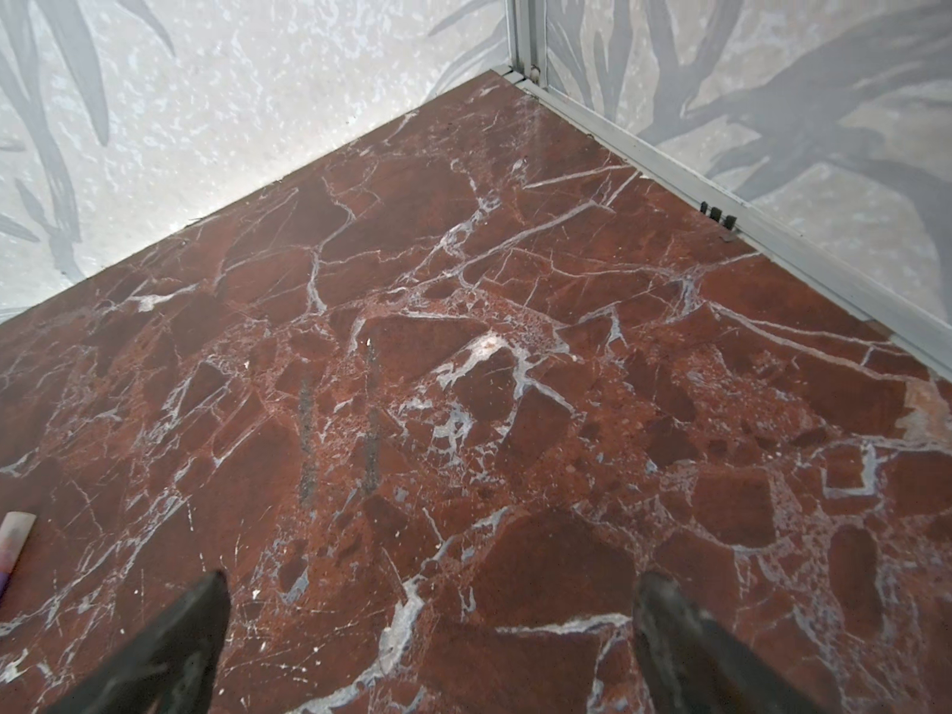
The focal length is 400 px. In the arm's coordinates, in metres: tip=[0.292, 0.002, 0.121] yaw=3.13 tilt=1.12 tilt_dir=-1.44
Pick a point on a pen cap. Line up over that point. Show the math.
Pen cap: at (10, 539)
Spot straight below the gripper: (493, 630)
Error right in the picture ≈ -0.323 m
Error up in the picture ≈ 0.056 m
Picture right, in the arm's axes = (cos(yaw), sin(yaw)) = (cos(3.13), sin(3.13)) = (-1.000, 0.012)
Picture up, in the arm's axes = (-sin(yaw), cos(yaw)) = (-0.012, -1.000)
Move = error right * picture right + error up * picture up = -0.323 * (-1.000, 0.012) + 0.056 * (-0.012, -1.000) = (0.322, -0.060) m
Target = tip + move = (0.292, 0.002) + (0.322, -0.060) = (0.614, -0.058) m
Distance to move = sqrt(0.322^2 + (-0.060)^2) = 0.328 m
Lined up already (within 0.02 m)? 0.328 >= 0.02, so no
